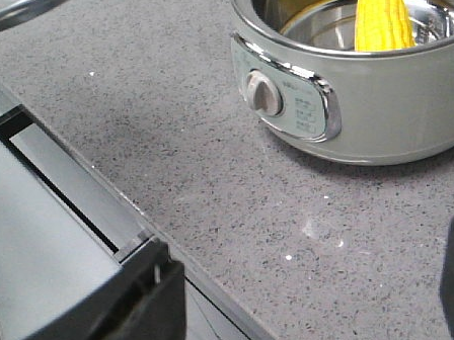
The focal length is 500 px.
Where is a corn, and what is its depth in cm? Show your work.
Position in the image: (382, 22)
Edge pixels: (357, 11), (407, 11)
Apparent size = 407 − 357 = 50 px
Physical size ≈ 4.5 cm
Distance from the camera = focal length × physical size / apparent size = 500 × 4.5 / 50 = 45.0 cm
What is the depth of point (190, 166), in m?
0.46
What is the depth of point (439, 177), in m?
0.42
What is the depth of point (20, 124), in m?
0.59
